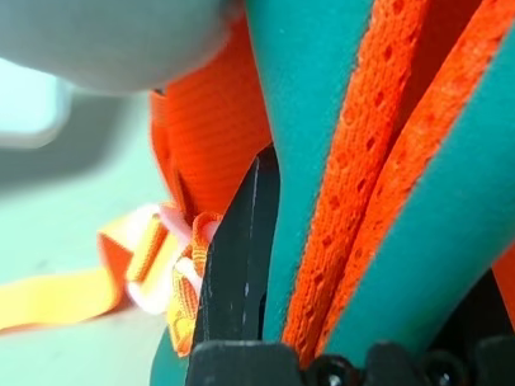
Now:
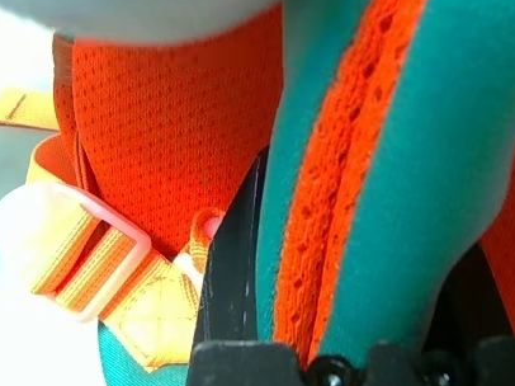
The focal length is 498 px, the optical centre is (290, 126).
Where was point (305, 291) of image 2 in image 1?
moved
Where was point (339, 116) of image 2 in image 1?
moved
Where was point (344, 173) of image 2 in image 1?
moved
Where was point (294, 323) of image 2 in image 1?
moved
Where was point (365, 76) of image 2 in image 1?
moved
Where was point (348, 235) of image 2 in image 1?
moved
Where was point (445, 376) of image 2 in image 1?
on the gripper
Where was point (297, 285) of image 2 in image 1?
moved
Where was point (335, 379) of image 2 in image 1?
on the gripper
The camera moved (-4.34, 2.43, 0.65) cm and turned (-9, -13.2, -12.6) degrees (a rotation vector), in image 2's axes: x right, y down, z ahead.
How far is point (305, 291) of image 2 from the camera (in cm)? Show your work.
Match in image 1: it moved, so can't triangulate
Depth by eye ~ 7.1 cm
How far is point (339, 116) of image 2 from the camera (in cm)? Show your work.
Match in image 1: it moved, so can't triangulate
Depth by eye ~ 6.4 cm
